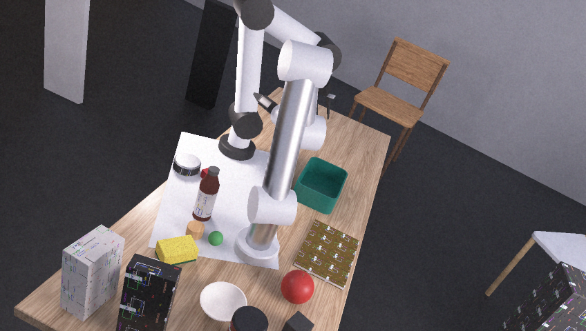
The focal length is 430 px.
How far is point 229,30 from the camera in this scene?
2.750 metres

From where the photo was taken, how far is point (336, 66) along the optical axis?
4.476 feet

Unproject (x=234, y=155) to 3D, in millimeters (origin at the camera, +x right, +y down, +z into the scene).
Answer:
(-203, -35, 1487)

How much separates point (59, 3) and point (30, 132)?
717 millimetres

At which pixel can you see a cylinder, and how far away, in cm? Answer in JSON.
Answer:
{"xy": [195, 229], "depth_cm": 111.7}

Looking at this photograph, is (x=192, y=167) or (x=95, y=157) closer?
(x=192, y=167)

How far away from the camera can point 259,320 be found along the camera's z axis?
2.805 ft

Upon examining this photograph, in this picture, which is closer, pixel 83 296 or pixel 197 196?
pixel 83 296

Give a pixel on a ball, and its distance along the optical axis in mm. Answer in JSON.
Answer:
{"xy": [215, 238], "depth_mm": 1110}

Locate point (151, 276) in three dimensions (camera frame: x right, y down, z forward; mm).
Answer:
(-250, 197, 757)

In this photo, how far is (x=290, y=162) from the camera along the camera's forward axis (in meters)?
1.026

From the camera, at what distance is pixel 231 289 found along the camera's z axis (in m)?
1.012

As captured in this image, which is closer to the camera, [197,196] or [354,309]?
[197,196]

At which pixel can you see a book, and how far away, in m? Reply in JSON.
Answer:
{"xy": [327, 254], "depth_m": 1.232}

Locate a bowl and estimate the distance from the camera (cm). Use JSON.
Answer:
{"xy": [222, 301], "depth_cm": 99.4}

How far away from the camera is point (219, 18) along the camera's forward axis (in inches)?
107.60

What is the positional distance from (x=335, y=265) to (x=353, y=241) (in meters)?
0.142

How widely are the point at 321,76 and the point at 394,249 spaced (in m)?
1.670

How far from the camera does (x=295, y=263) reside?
116.3cm

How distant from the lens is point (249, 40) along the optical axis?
4.201ft

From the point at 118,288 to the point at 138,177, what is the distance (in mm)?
1363
